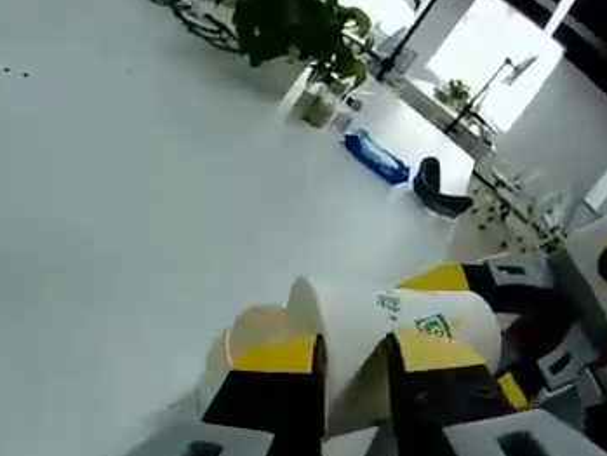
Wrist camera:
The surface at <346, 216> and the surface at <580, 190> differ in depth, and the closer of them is the surface at <346, 216>.
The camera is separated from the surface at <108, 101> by 45.8 centimeters.
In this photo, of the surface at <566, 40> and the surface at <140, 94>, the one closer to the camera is the surface at <140, 94>.
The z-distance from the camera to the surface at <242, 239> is 43.5 centimeters.
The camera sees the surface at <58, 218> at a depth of 29.7 centimeters.
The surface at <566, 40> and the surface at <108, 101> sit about 607.6 centimeters from each other.
